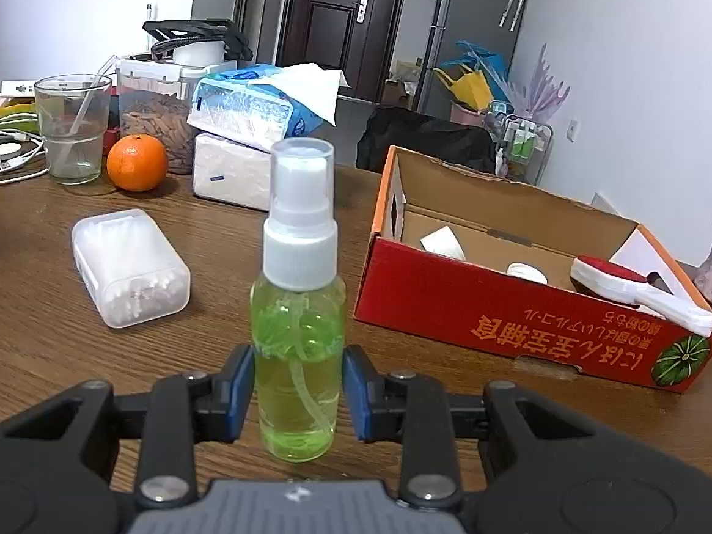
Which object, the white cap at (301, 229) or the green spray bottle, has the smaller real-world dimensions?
The white cap

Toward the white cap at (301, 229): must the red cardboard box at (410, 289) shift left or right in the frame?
Left

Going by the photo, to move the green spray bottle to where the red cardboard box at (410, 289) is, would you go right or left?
Right

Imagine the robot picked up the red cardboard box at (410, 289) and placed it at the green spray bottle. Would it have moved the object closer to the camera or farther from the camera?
Closer

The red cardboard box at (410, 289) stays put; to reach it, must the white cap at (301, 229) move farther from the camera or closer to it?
Farther

